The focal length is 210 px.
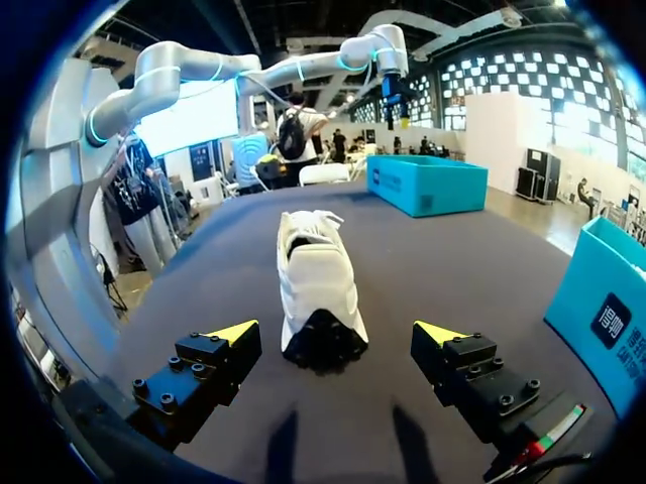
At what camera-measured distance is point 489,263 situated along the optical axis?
32.1 cm

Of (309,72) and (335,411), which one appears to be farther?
(309,72)

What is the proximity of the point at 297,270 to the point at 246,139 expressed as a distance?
3.26 m

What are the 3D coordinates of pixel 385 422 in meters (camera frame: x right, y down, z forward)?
(0.041, 0.149, 0.131)

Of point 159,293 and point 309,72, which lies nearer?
point 159,293

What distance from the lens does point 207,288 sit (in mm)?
311

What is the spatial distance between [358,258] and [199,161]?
4.83 m

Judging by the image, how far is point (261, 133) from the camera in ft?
9.16

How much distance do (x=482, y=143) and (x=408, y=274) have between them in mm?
5923

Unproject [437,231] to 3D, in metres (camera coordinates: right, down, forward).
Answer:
(0.233, -0.038, 0.453)

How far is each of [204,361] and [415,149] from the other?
742.5 centimetres

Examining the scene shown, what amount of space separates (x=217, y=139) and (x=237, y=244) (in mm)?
1660

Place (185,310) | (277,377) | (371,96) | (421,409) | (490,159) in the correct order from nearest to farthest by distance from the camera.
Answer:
(421,409)
(277,377)
(185,310)
(490,159)
(371,96)

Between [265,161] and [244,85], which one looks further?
[265,161]

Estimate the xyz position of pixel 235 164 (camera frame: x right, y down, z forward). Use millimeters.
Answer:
(-1597, -1312, 2895)

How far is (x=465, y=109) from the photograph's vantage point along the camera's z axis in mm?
4114

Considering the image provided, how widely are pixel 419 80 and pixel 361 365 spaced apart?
811.3 centimetres

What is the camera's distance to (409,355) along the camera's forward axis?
0.19m

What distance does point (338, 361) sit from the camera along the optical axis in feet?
0.65

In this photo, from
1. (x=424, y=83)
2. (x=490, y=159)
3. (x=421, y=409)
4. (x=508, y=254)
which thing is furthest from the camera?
(x=424, y=83)

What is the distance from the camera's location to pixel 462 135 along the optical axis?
182.38 inches

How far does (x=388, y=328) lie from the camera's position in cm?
23.1

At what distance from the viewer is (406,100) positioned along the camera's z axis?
1.597 feet
